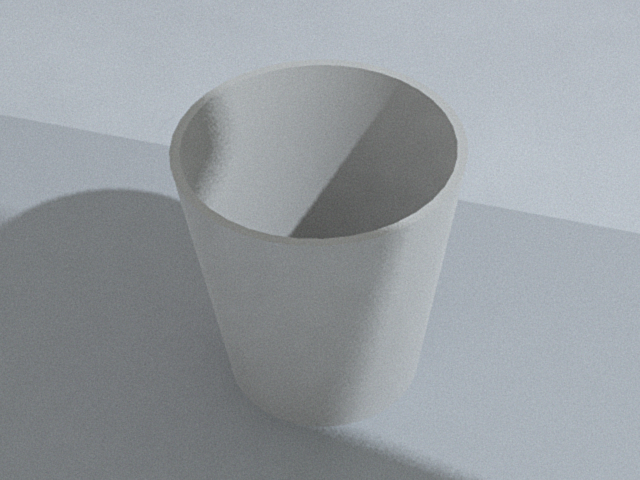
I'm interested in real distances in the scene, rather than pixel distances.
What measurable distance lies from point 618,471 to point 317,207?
0.13m

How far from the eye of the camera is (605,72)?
25.12 inches

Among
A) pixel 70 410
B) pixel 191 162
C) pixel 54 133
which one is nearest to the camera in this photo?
pixel 191 162

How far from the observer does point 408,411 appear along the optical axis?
1.656ft

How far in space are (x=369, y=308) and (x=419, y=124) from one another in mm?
65

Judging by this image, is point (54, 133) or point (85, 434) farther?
point (54, 133)

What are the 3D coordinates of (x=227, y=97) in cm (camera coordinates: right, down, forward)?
(-2.8, -4.4, 48.9)

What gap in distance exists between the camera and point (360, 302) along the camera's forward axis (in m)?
0.46

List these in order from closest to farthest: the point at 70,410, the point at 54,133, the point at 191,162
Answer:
the point at 191,162
the point at 70,410
the point at 54,133

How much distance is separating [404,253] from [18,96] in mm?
244

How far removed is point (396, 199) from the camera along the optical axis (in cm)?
51.0

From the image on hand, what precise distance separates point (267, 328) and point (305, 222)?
68 mm

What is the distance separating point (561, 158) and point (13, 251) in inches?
8.06

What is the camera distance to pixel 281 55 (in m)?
0.65

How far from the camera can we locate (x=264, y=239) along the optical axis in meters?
0.43

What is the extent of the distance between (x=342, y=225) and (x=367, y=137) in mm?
35

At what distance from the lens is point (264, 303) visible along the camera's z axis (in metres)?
0.46

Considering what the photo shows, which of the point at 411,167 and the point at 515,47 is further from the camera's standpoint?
the point at 515,47

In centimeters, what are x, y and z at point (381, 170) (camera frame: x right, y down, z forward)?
(2.0, -2.2, 50.9)

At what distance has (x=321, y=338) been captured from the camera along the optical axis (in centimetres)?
46.5

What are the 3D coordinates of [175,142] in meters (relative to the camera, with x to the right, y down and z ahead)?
(-0.042, -0.029, 0.468)

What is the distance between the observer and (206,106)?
1.583 feet
